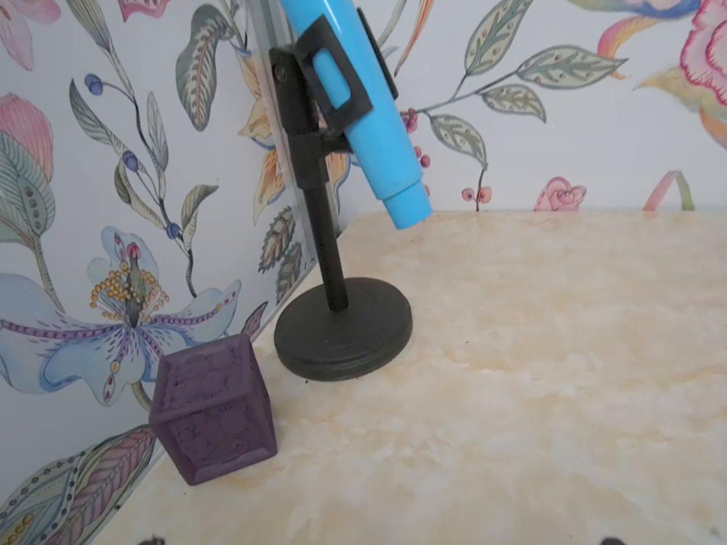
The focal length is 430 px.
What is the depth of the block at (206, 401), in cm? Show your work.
Physical size: about 7.6 cm
Edges: (188, 348), (230, 472)
Size in pixels = sqrt((230 - 188)^2 + (472 - 348)^2) = 131 px
Distance = focal length * physical size / size in pixels = 430 * 7.6 / 131 = 24.9 cm
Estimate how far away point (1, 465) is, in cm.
25.9
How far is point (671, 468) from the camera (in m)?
0.223
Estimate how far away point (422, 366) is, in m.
0.312
